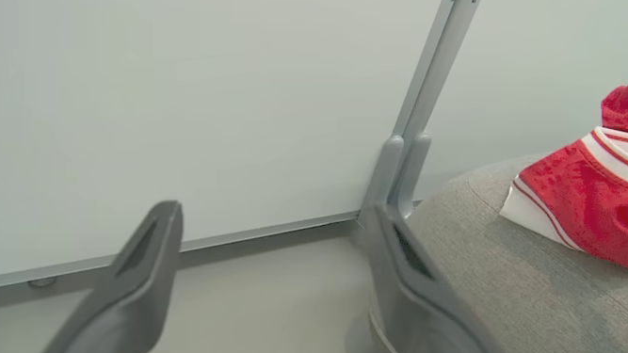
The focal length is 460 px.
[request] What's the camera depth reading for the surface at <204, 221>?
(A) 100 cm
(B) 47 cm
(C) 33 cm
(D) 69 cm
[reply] (D)
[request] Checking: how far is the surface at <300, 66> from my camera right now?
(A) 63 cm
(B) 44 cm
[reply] (A)
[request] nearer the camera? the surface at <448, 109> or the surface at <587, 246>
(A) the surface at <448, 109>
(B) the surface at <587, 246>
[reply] (B)
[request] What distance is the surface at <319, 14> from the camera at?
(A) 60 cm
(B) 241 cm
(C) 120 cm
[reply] (A)
